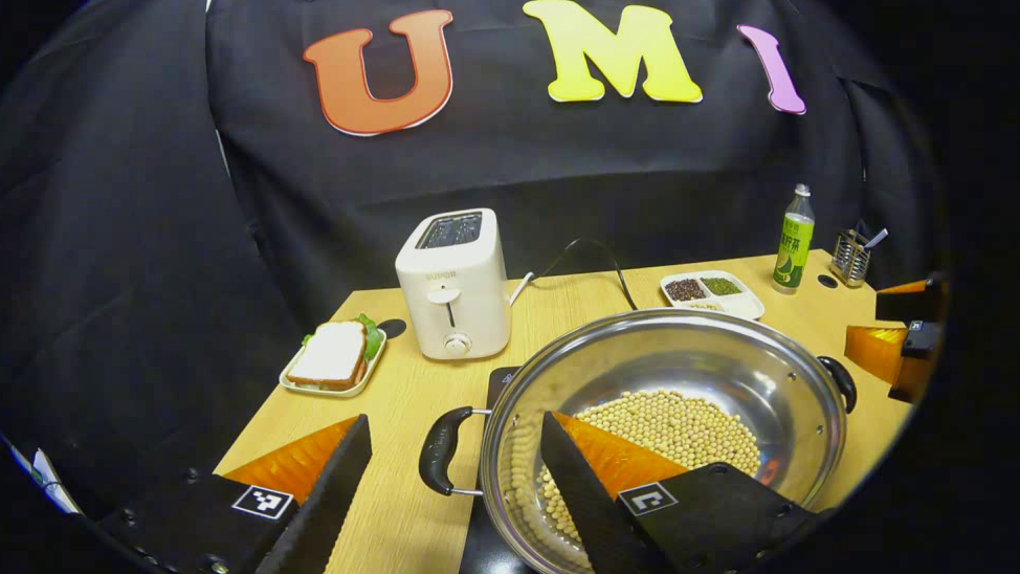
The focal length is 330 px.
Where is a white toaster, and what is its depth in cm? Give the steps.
Position in the image: (452, 282)
Endpoints: (402, 293), (506, 278)
Span in the image = sqrt((506 - 402)^2 + (293 - 278)^2) = 105 px
Real span: about 12.3 cm
Depth = focal length * real span / span in the image = 330 * 12.3 / 105 = 38.7 cm
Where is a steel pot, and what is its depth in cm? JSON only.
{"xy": [716, 352], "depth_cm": 23.5}
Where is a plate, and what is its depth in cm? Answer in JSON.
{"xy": [338, 394], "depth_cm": 37.5}
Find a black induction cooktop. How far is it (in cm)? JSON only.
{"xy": [496, 378], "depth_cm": 33.0}
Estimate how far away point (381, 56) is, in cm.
50.0
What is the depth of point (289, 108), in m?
0.546
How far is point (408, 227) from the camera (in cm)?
65.5
